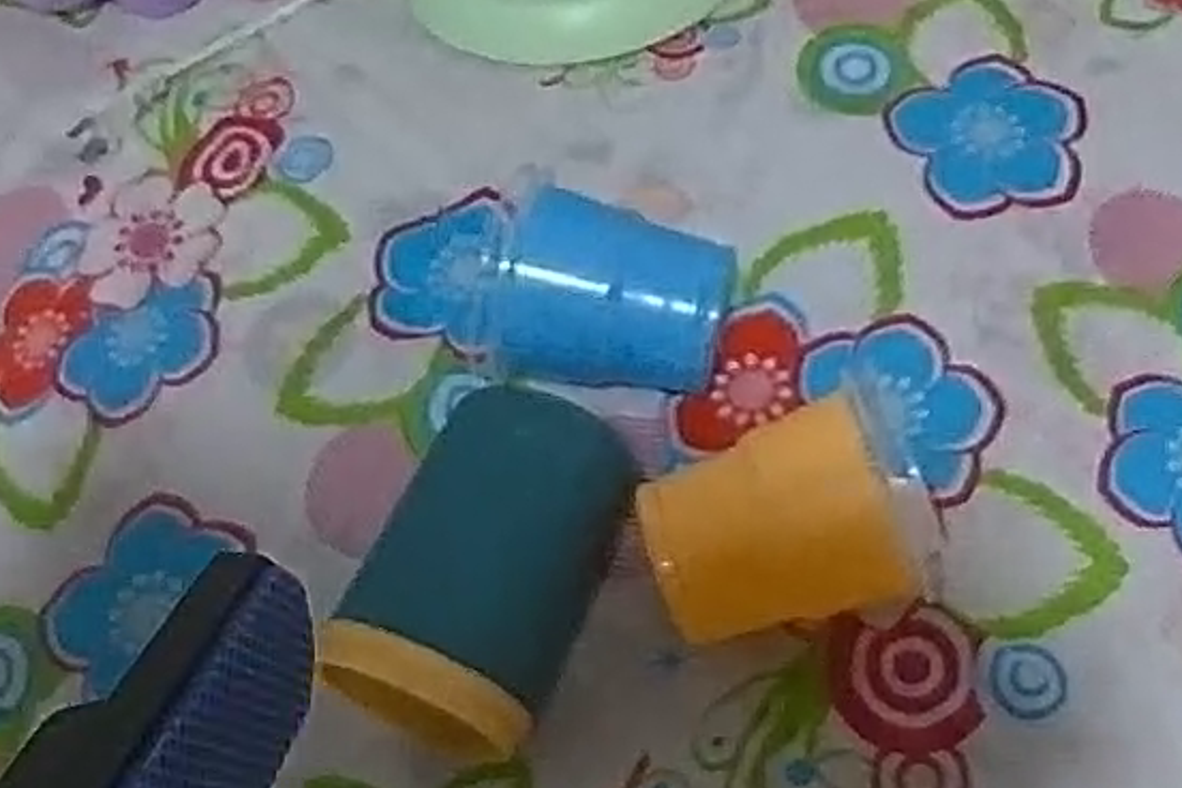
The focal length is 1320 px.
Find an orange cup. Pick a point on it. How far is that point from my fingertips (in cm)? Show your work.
Where the fingertips would meet: at (791, 577), depth ≈ 12.9 cm
Orange cup: at (782, 519), depth ≈ 36.9 cm
Forward = object depth - fingertip depth = 36.9 - 12.9 = 24.0 cm
Right of the fingertips ≈ -0.1 cm
Down from the fingertips ≈ 5.0 cm
Straight-line distance = sqrt(forward^2 + right^2 + down^2) = sqrt(24.0^2 + (-0.1)^2 + 5.0^2) = 24.5 cm
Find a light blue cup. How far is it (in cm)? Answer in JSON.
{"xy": [611, 283], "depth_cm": 43.1}
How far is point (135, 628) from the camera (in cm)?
40.5
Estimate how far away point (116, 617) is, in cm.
40.7
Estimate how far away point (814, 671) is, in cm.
39.5
